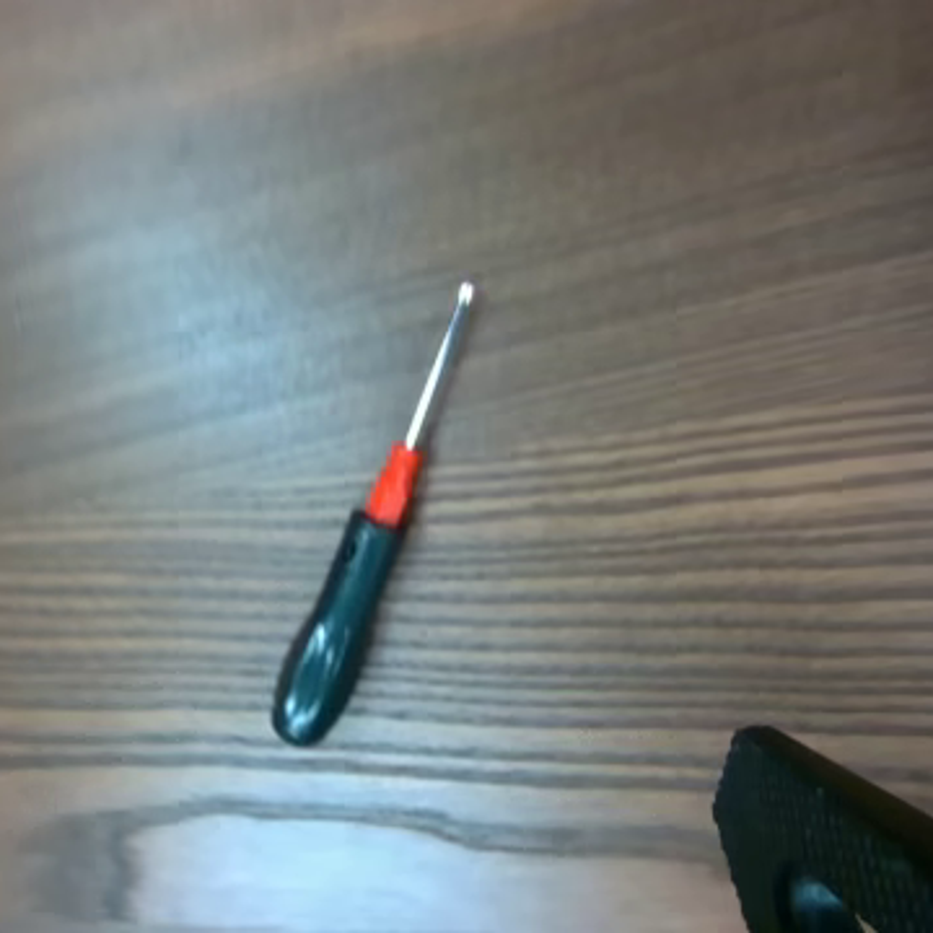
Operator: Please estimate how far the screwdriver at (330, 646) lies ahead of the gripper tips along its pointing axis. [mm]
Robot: 131 mm
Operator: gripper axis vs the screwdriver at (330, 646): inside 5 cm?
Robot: No
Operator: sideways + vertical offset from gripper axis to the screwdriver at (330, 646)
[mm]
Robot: Left by 4 mm and down by 86 mm
